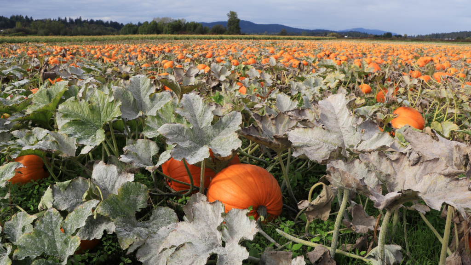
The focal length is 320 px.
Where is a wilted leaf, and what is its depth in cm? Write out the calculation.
Location: (201, 131)
Opposite edges: (158, 130), (234, 131)
Size in pixels = √((234 - 158)² + (131 - 130)²) = 76 px
Physical size ≈ 26.0 cm
Depth = focal length × physical size / size in pixels = 320 × 26.0 / 76 = 109.5 cm
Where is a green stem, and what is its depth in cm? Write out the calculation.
Location: (316, 244)
Opposite edges: (277, 231), (370, 262)
Size in pixels = √((370 - 277)² + (262 - 231)²) = 98 px
Physical size ≈ 30.9 cm
Depth = focal length × physical size / size in pixels = 320 × 30.9 / 98 = 100.9 cm
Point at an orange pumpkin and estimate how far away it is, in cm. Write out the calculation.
Location: (195, 171)
Opposite edges: (164, 174), (239, 163)
Size in pixels = √((239 - 164)² + (174 - 163)²) = 76 px
Physical size ≈ 32.6 cm
Depth = focal length × physical size / size in pixels = 320 × 32.6 / 76 = 137.3 cm
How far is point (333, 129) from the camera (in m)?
1.03
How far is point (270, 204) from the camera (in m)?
1.23
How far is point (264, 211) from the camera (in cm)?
121.9
